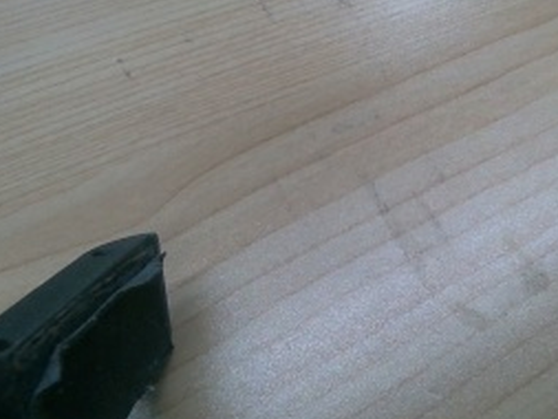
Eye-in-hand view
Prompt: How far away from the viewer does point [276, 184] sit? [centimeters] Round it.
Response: 11 cm

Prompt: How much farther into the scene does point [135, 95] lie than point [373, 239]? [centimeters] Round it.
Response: 3 cm

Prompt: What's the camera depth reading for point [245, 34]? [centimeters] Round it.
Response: 14 cm

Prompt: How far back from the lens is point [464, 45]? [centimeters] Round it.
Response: 13 cm

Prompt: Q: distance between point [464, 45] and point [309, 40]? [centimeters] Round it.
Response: 4 cm

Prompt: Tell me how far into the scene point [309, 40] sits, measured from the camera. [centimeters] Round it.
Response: 13 cm

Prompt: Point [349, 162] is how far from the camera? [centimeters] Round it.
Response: 11 cm

